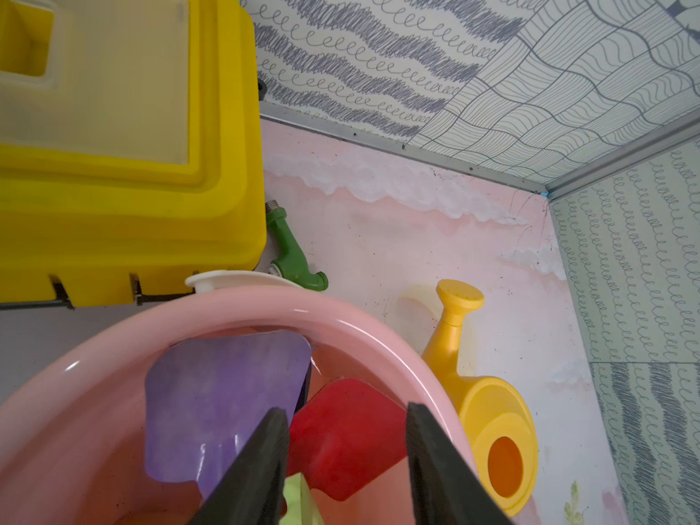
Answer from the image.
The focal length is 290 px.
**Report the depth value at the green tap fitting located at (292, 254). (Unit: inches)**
12.2 in

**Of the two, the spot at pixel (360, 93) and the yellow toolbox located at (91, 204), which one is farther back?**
the spot at pixel (360, 93)

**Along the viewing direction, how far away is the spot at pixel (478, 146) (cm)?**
50.4 cm

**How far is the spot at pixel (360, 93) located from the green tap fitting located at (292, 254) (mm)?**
223 mm

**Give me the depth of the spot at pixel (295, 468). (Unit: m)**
0.179 m

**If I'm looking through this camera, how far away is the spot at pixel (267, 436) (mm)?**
80 mm

